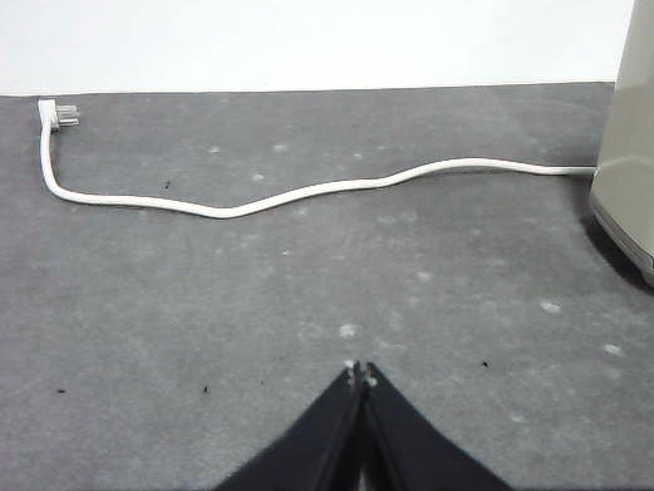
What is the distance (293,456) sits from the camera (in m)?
0.088

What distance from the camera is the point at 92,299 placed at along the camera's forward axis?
1.188ft

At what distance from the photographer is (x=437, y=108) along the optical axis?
670 mm

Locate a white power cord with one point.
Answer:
[269,202]

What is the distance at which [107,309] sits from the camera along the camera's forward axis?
353 mm

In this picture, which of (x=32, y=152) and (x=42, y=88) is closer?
(x=32, y=152)

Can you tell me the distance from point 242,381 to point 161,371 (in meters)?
0.045

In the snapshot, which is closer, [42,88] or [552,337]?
[552,337]

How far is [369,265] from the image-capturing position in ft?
1.259

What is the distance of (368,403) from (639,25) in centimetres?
33.1

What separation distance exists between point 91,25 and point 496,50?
0.495 meters

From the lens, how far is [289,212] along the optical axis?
1.490ft

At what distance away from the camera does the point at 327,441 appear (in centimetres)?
9.3

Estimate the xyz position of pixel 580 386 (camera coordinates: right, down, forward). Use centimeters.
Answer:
(12.9, 7.2, 28.2)

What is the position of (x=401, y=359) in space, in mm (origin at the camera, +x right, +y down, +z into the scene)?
(40, 62, 304)

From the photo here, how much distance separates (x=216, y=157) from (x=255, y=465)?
49.0 centimetres

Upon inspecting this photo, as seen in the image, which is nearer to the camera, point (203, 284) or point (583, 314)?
point (583, 314)

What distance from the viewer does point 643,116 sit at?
0.333 metres
